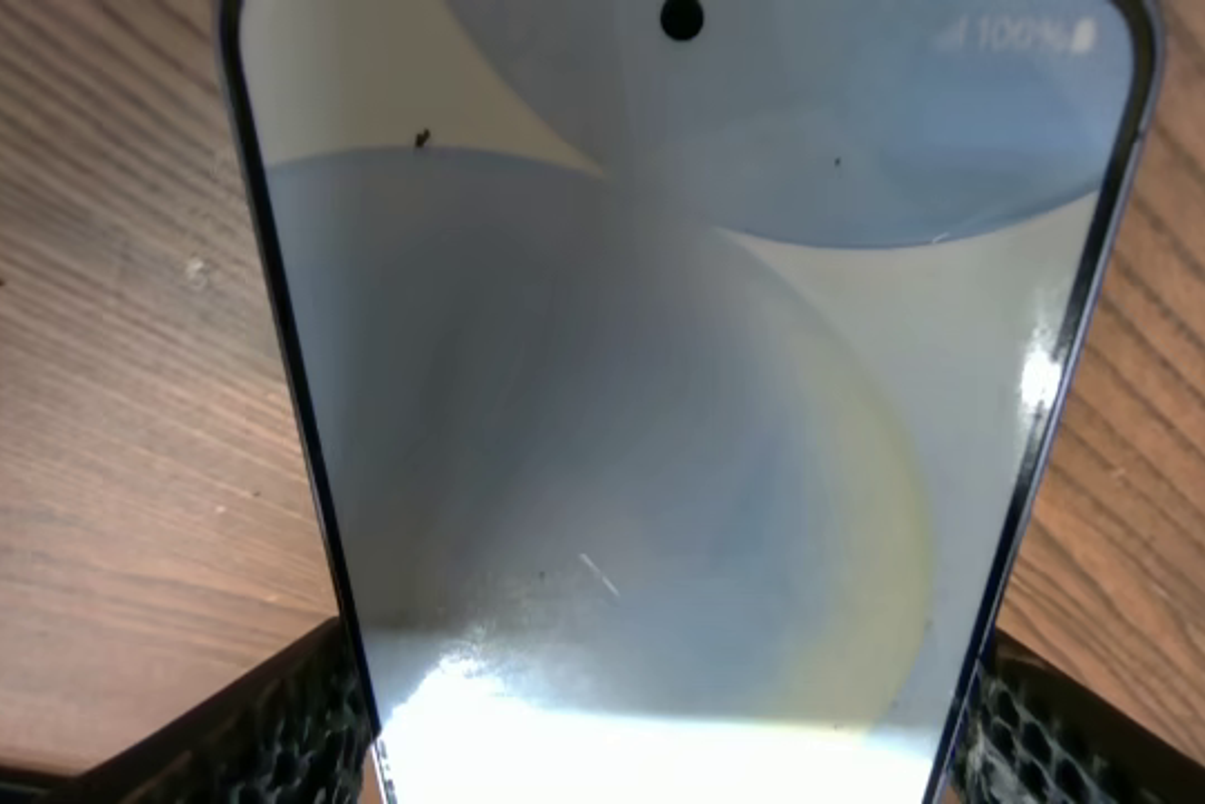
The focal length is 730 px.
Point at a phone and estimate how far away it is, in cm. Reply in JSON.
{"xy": [686, 237], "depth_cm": 6.4}
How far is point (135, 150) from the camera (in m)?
0.100
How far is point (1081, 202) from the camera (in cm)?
6.1
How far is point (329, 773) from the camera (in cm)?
8.2
